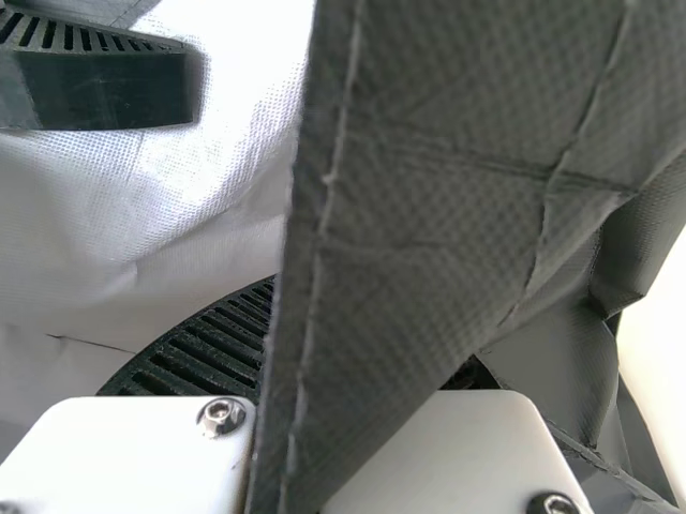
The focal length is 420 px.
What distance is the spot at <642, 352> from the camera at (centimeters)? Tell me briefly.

The spot at <642, 352> lies at roughly 31.1 cm from the camera.

